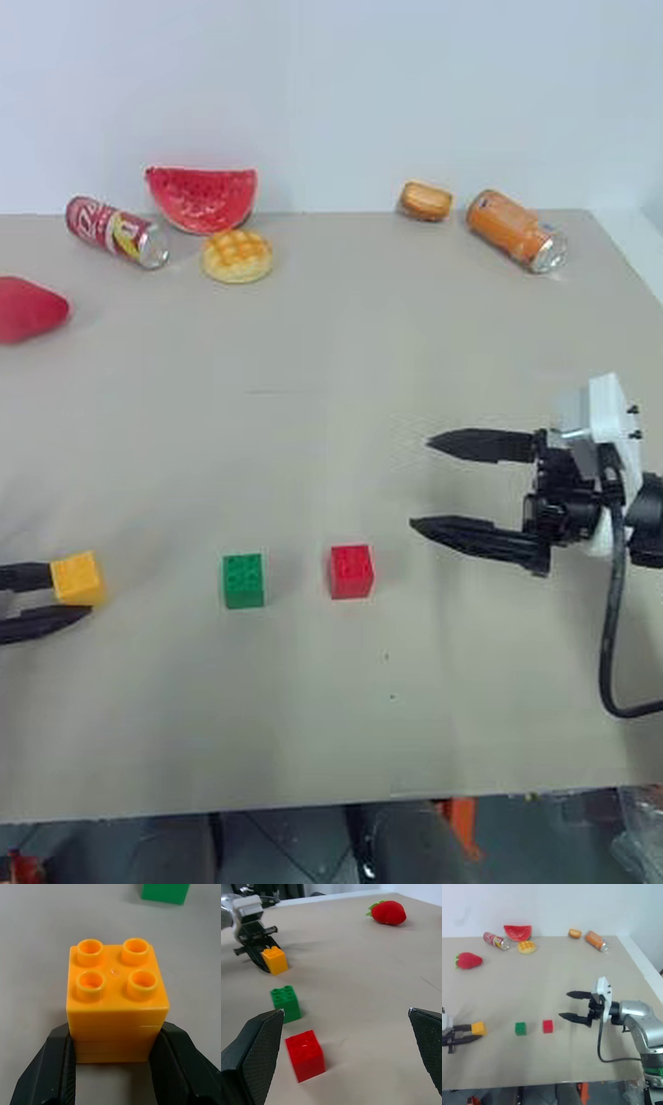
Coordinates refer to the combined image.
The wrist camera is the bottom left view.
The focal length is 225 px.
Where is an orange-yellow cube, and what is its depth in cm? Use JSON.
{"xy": [116, 1001], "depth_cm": 7.1}
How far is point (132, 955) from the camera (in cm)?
8.0
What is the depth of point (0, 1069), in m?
0.096
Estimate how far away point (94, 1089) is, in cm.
8.8
